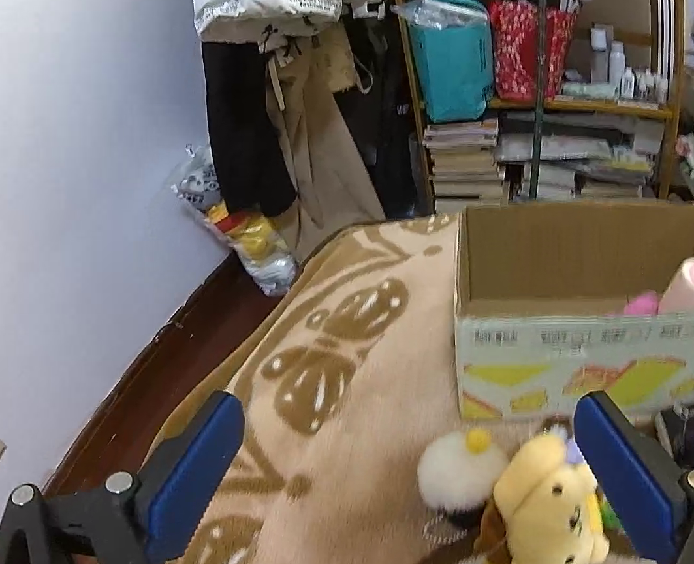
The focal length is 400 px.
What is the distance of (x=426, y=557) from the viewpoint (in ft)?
0.723

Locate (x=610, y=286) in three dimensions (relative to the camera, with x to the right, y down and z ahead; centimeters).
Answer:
(25.4, 0.5, 33.1)

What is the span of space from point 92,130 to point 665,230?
110.7cm

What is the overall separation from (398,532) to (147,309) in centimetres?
101.6

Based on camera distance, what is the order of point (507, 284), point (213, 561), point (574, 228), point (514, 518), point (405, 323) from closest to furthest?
point (514, 518)
point (213, 561)
point (574, 228)
point (507, 284)
point (405, 323)

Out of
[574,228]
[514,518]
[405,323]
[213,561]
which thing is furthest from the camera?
[405,323]

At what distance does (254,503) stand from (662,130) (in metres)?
1.163

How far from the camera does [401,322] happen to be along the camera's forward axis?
1.307 feet

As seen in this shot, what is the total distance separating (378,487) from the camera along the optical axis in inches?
10.62

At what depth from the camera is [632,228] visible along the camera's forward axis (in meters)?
0.290

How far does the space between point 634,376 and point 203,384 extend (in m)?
0.469

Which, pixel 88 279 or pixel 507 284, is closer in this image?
pixel 507 284

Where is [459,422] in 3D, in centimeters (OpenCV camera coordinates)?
(8.5, 11.0, 29.1)

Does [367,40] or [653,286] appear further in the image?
[367,40]

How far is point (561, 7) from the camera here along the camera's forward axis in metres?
0.657

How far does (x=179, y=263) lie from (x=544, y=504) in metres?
1.136

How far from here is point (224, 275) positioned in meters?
1.272

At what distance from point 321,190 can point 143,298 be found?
587 millimetres

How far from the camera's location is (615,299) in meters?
0.336

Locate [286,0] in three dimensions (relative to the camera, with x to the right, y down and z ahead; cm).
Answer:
(-12.3, -47.8, 56.5)

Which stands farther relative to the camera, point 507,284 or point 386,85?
point 386,85

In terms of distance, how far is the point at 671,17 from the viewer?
557 mm

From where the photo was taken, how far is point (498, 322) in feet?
0.704
